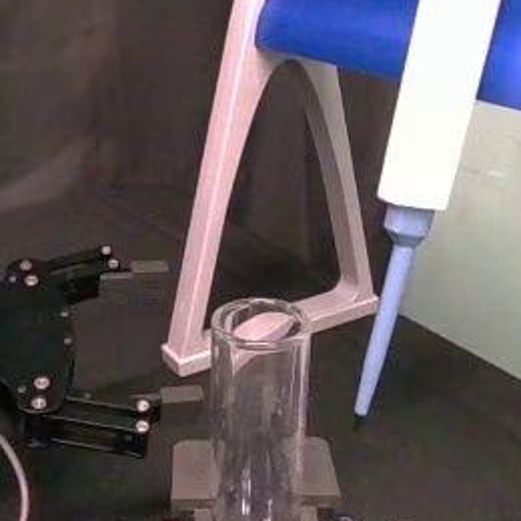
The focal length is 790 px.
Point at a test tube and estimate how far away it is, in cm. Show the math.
Position in the image: (257, 331)
Opposite edges: (215, 461), (301, 461)
Size in the image = 301 - 215 = 86 px
Physical size ≈ 1.6 cm
Depth = focal length * physical size / size in the image = 790 * 1.6 / 86 = 14.7 cm
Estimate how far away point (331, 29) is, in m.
0.40
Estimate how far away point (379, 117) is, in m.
0.84
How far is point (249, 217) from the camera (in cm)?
91.2
